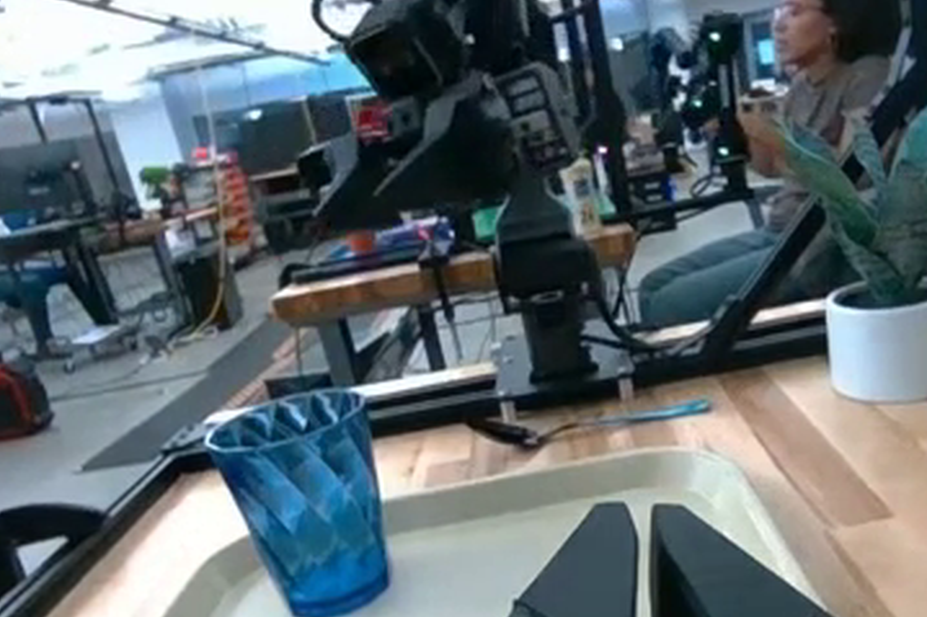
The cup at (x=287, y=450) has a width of 7.4 cm.
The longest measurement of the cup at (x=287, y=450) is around 12.7 cm.
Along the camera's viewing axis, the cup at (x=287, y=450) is 44.2 cm out.
